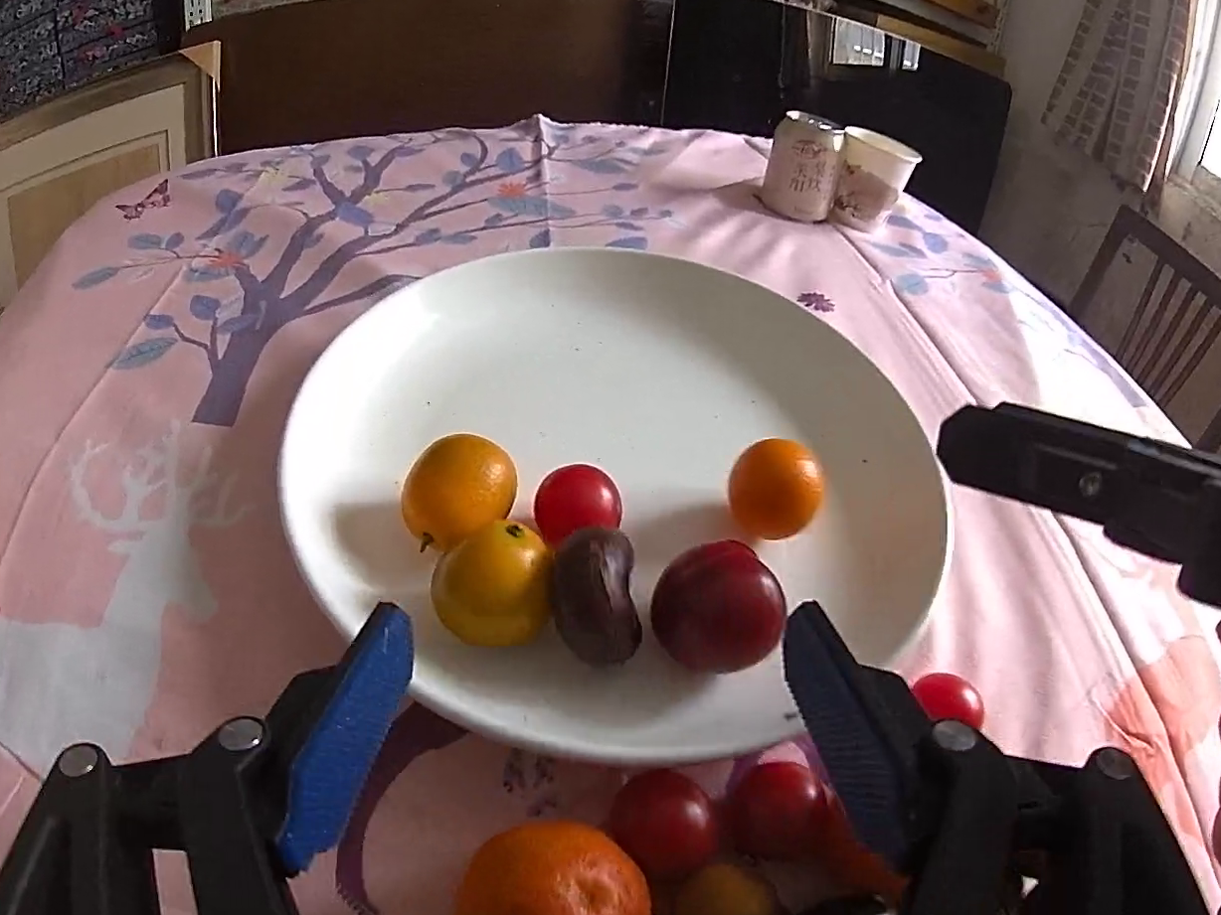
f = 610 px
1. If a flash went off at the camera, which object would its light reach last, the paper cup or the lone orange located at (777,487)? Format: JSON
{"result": "the paper cup"}
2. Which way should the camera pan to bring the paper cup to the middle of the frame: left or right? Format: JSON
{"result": "right"}
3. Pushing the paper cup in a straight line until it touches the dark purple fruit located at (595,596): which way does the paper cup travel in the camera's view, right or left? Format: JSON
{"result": "left"}
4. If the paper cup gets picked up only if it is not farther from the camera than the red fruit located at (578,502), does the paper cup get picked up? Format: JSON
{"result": "no"}
